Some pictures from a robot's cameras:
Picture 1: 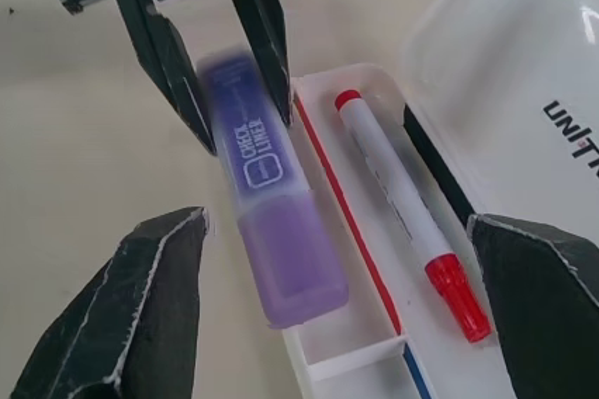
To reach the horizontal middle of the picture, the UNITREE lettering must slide left.
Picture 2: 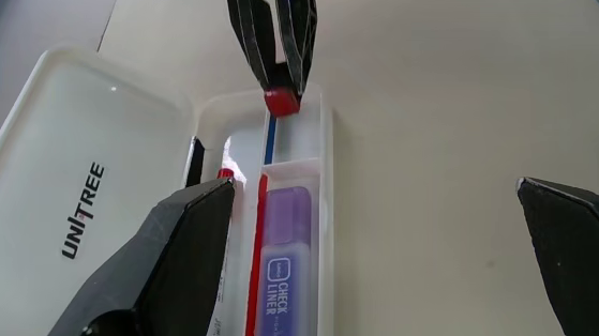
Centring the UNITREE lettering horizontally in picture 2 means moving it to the right.
